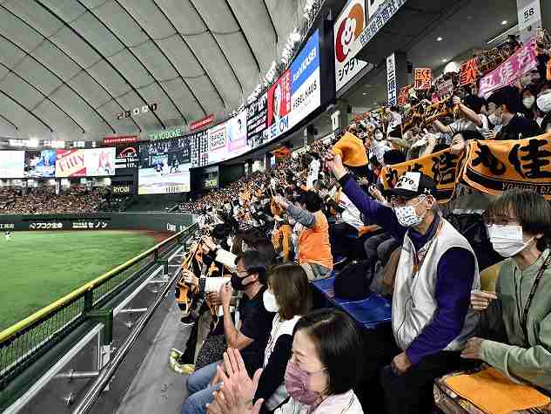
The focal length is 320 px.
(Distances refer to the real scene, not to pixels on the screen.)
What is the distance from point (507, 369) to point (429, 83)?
339 inches

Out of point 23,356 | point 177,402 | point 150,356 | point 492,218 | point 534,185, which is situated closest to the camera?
point 492,218

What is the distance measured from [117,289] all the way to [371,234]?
3494 mm

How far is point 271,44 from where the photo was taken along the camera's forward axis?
22.3 m

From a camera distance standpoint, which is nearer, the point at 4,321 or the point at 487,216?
the point at 487,216

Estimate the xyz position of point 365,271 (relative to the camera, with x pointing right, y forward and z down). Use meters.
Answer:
(0.83, 2.95, 0.60)

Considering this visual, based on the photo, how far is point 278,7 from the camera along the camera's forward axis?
18.9 m

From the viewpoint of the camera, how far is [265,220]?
768 cm

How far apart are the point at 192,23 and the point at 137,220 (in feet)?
53.1

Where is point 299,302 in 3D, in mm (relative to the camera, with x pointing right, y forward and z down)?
(147, 1966, 578)

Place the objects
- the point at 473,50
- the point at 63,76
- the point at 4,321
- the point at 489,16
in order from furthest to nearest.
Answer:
the point at 63,76 → the point at 473,50 → the point at 489,16 → the point at 4,321

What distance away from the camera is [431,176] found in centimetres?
308

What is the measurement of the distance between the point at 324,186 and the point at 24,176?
4775 centimetres

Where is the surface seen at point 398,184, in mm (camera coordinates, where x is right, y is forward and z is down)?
(812, 2090, -149)

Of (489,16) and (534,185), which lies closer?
(534,185)

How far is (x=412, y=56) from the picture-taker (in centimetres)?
1055

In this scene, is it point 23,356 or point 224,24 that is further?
point 224,24

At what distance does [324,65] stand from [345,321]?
48.5ft

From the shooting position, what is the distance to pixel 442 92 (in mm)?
7285

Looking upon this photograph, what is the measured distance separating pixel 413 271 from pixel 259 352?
4.03ft

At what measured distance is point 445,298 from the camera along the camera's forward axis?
1.68 metres

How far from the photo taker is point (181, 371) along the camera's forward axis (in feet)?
12.0

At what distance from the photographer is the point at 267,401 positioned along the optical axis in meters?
1.73
